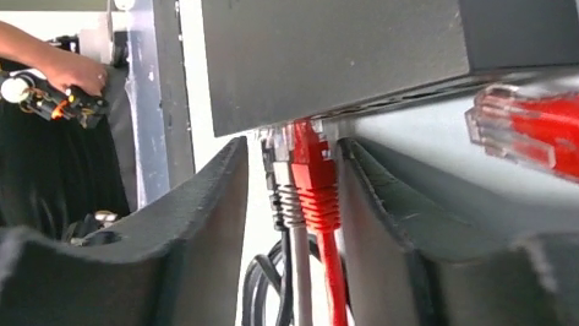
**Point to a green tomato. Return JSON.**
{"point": null}

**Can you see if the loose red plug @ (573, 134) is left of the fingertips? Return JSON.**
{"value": false}

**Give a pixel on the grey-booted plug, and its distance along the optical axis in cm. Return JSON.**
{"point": [289, 186], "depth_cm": 16}

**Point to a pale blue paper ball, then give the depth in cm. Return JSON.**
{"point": null, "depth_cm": null}

